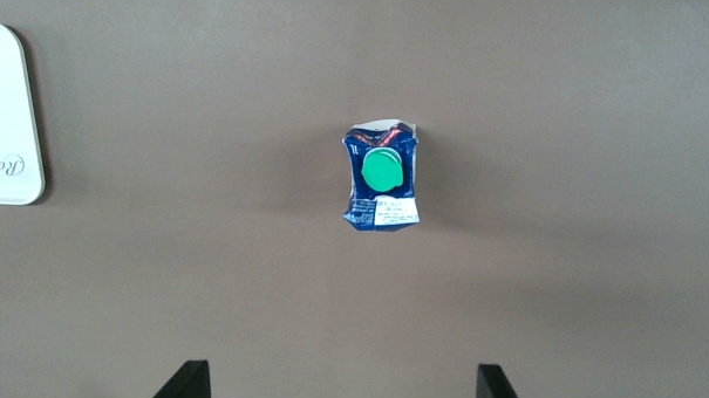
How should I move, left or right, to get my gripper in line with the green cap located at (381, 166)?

Measured against the claw, the green cap located at (381, 166) lies right.

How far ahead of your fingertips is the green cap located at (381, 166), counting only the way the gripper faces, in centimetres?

Along the gripper's pointing direction, the green cap located at (381, 166) lies ahead of the fingertips by 19.7 cm.

